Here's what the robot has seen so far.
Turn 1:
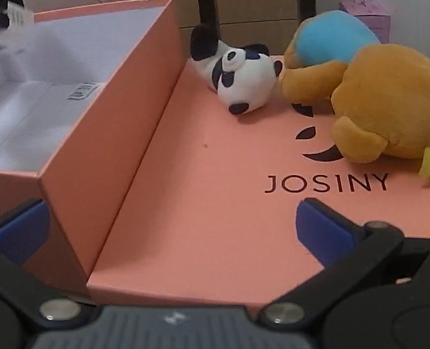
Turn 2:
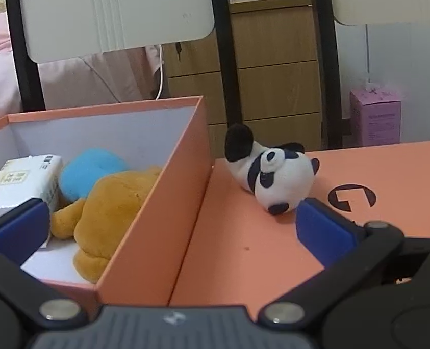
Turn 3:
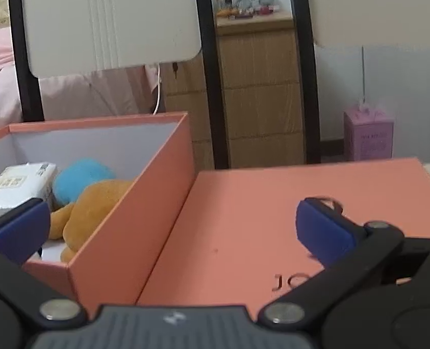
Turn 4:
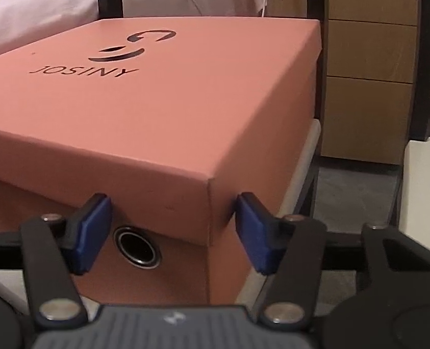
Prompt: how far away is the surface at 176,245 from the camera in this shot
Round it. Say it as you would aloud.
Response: fifteen centimetres

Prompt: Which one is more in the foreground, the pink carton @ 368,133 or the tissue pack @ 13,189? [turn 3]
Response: the tissue pack

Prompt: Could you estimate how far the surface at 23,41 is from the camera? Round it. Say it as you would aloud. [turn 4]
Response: forty-two centimetres

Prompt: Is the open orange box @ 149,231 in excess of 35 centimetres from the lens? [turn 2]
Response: no

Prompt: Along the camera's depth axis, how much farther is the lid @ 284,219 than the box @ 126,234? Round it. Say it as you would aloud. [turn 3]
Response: eleven centimetres

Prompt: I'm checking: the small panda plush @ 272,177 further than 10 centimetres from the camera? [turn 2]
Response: yes

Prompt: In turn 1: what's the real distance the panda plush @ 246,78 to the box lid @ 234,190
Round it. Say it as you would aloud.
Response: ten centimetres

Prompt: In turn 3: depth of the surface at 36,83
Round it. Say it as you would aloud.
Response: fifty-eight centimetres

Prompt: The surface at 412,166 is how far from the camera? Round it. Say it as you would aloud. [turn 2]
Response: thirty-nine centimetres

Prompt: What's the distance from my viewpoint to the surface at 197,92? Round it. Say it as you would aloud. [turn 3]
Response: one hundred centimetres

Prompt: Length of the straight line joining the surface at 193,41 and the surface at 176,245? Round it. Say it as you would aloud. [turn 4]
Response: twenty centimetres

